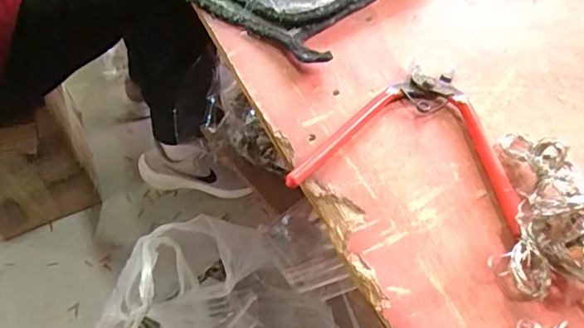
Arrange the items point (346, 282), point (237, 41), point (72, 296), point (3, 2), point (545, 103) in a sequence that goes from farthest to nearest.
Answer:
point (72, 296), point (3, 2), point (346, 282), point (237, 41), point (545, 103)

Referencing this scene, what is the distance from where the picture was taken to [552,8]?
1.386 feet

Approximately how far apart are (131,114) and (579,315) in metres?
1.10

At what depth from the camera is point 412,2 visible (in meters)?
0.44

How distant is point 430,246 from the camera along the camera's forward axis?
10.96 inches

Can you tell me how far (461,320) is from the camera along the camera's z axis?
0.822ft

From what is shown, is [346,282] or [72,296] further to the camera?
[72,296]

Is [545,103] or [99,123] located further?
[99,123]

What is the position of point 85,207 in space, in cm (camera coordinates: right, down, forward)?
(-41.1, 8.7, 104.2)

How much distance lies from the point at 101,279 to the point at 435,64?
29.25 inches

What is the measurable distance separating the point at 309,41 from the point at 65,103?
794mm

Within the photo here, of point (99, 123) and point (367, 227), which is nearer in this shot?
point (367, 227)

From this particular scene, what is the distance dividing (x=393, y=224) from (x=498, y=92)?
0.14 m

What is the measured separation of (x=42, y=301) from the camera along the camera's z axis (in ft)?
2.95

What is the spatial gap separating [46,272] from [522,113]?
0.88m

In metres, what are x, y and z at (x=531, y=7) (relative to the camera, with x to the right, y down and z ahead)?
(0.195, -0.127, 0.426)

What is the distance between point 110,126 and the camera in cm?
120.8

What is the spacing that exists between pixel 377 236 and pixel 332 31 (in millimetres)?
199

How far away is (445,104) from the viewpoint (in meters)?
0.35

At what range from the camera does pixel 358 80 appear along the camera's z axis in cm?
37.7

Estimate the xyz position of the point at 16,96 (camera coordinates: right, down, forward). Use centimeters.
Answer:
(-38.9, -9.5, 73.8)

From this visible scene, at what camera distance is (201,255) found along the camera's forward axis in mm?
807

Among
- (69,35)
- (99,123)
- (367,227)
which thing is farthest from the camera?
(99,123)
